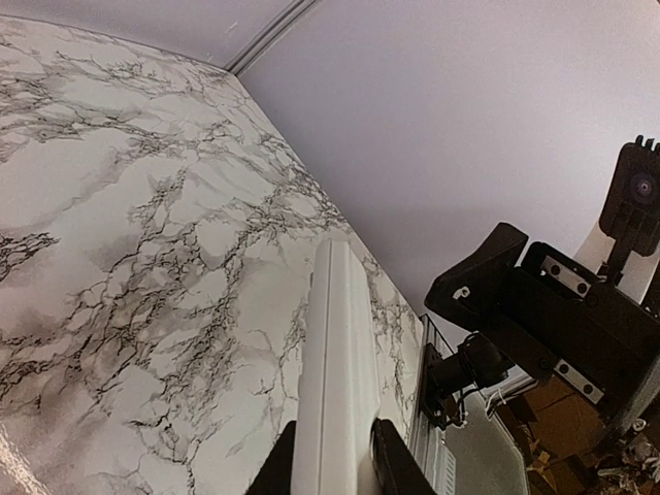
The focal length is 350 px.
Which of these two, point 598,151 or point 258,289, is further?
point 598,151

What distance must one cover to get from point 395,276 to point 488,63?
496 mm

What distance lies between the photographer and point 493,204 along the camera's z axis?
25.73 inches

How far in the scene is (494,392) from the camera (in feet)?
2.538

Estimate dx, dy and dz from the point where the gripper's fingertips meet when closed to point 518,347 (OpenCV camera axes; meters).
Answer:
(0.104, 0.000, 0.086)

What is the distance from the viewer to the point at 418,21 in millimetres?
602

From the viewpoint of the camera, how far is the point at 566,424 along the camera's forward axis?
1900 millimetres

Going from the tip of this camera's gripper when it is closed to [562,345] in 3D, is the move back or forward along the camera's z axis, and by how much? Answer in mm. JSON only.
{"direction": "forward", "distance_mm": 72}

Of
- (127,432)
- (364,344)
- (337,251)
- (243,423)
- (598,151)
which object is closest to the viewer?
(364,344)

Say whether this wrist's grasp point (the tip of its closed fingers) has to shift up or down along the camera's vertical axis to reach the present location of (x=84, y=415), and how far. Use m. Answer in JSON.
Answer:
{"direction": "down", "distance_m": 0.038}

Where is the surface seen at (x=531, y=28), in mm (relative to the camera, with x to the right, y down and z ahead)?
(403, -468, 537)

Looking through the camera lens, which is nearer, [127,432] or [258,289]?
[127,432]

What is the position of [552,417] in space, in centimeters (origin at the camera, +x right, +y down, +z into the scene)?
(149.6, 112.5, 191.8)

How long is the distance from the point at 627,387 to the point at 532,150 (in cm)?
59.8

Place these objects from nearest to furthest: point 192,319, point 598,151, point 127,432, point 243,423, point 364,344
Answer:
point 364,344, point 127,432, point 243,423, point 192,319, point 598,151

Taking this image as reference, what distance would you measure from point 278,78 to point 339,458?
31.30 inches

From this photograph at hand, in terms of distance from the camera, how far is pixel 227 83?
62.4cm

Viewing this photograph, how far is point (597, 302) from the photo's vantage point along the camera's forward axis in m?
0.147

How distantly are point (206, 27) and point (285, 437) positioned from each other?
706mm

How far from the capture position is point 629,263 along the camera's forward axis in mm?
140

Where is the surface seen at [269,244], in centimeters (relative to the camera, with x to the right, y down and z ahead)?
(-8.1, -1.2, 42.0)

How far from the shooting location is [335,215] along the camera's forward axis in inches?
26.48

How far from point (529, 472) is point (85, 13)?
2.509 meters

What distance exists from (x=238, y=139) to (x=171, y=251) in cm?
29.7

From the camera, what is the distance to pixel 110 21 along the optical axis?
37.1 centimetres

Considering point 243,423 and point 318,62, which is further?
point 318,62

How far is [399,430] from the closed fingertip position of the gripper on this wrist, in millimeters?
360
